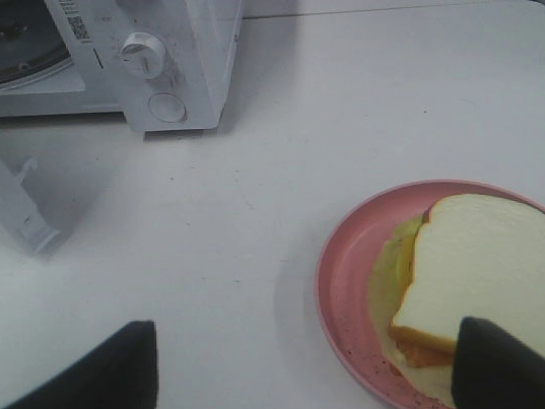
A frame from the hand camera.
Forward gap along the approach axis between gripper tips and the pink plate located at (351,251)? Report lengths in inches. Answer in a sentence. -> Projected onto the approach axis, the distance from the fingertips to the pink plate located at (351,251) comes to 11.1 in.
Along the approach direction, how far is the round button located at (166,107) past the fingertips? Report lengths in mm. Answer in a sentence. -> For the fingertips to be even with the round button located at (166,107), the arm must advance 413 mm.
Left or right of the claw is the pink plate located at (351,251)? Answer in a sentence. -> Relative to my fingers, the pink plate located at (351,251) is on my right.
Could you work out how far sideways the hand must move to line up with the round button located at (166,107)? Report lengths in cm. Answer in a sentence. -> The TCP must translate sideways to align with the round button located at (166,107), by 12.8 cm left.
